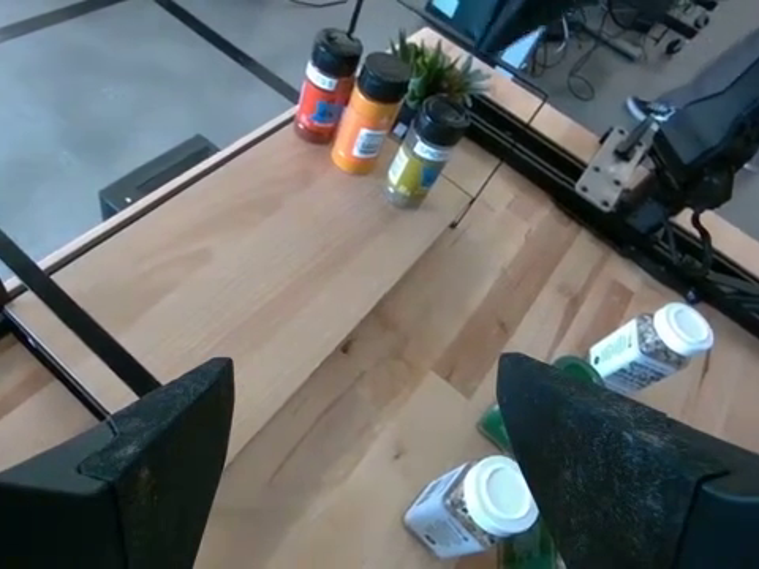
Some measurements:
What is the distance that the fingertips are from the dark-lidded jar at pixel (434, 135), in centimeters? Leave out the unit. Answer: 37.2
